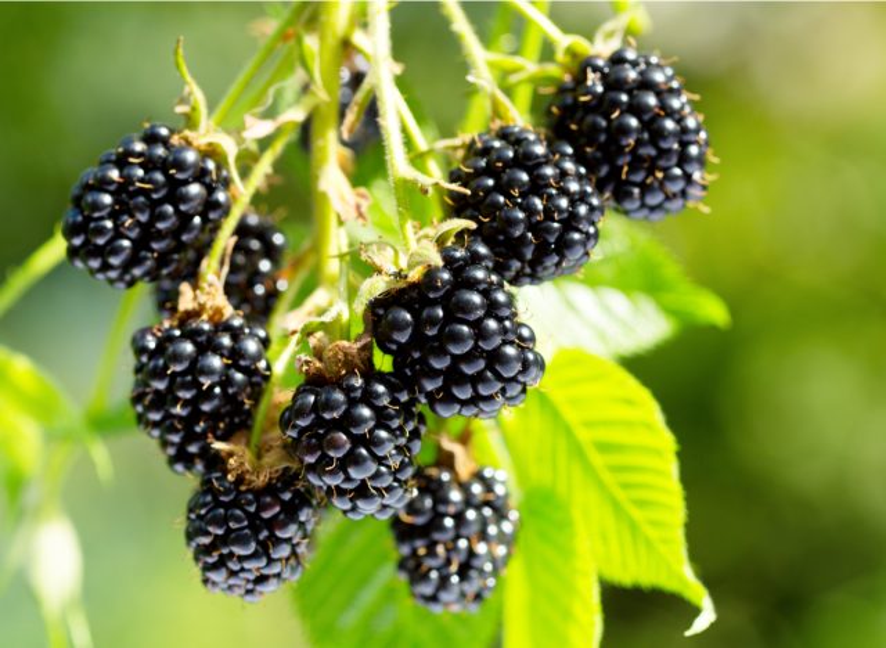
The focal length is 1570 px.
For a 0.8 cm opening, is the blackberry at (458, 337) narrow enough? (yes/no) No.
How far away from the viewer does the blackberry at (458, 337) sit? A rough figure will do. Estimated at 20 cm.
